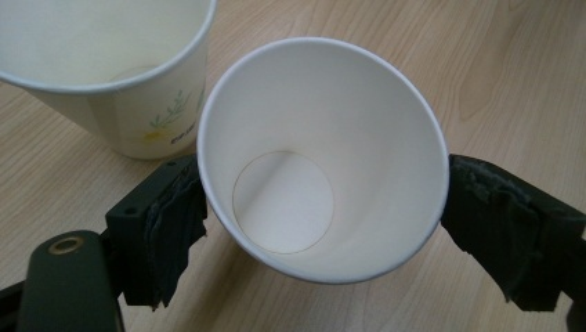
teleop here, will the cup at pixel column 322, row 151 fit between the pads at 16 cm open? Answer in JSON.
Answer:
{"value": true}
